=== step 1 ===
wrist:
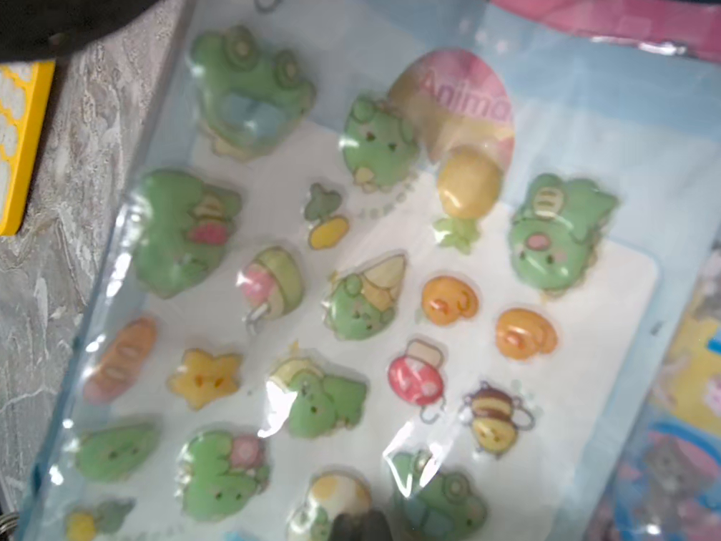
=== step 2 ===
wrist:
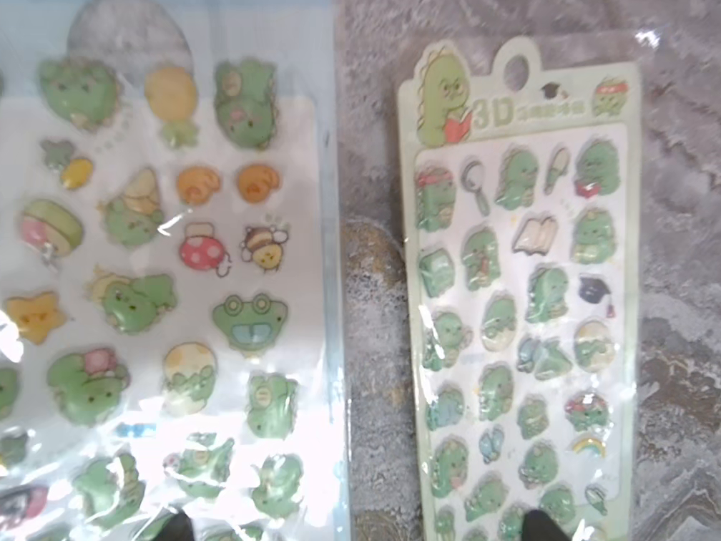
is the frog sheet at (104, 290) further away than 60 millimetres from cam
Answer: yes
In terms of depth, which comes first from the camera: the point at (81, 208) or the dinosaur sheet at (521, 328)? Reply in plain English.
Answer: The point at (81, 208) sits closer.
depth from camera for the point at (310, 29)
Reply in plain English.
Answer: 127 millimetres.
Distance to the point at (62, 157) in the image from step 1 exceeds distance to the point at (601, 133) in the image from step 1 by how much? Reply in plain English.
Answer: Depth difference is 174 millimetres.
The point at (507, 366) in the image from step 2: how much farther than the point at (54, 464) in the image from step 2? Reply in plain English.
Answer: Roughly 50 millimetres.
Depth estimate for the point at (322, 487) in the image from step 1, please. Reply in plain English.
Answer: It's roughly 104 millimetres from the lens.
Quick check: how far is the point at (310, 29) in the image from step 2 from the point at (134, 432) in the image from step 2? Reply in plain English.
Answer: 111 millimetres or so.
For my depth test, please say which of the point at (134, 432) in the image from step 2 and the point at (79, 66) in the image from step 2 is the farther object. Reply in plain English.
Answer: The point at (134, 432) in the image from step 2 is further away.
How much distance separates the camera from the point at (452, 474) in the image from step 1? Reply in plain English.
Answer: The depth is 100 millimetres.
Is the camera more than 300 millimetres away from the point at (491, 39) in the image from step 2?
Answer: no
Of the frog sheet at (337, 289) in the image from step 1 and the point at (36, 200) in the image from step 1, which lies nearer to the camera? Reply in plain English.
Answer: Closer: the frog sheet at (337, 289) in the image from step 1
